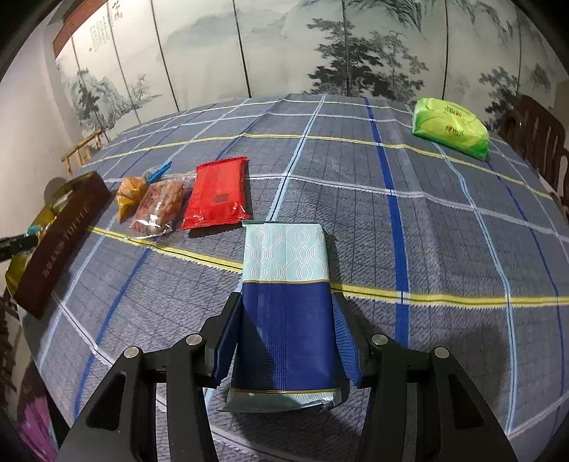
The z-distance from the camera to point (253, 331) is 103mm.
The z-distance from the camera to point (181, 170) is 264mm.
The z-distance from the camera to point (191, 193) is 220mm.
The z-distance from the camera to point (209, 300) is 138mm.
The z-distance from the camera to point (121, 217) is 210mm.
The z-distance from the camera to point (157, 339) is 119mm.
